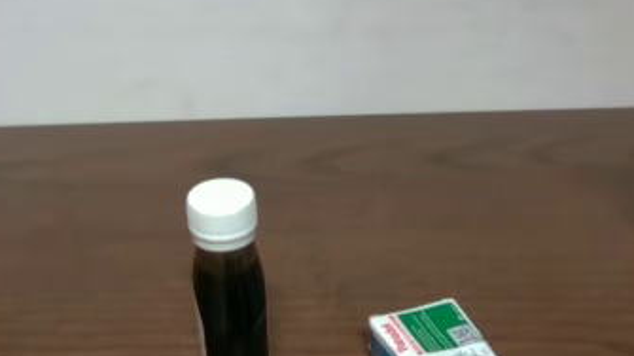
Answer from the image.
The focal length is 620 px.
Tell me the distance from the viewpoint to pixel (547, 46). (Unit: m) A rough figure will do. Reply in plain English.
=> In camera coordinates, pixel (547, 46) has a depth of 0.60 meters.
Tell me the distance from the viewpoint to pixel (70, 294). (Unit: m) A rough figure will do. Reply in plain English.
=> In camera coordinates, pixel (70, 294) has a depth of 0.39 meters.
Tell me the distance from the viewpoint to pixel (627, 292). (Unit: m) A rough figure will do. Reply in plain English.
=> In camera coordinates, pixel (627, 292) has a depth of 0.38 meters.
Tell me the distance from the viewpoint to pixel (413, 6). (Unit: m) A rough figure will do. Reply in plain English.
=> In camera coordinates, pixel (413, 6) has a depth of 0.58 meters.
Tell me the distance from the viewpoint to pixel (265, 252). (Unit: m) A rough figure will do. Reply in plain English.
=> In camera coordinates, pixel (265, 252) has a depth of 0.42 meters.
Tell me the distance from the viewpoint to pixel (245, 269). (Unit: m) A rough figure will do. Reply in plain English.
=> In camera coordinates, pixel (245, 269) has a depth of 0.27 meters.
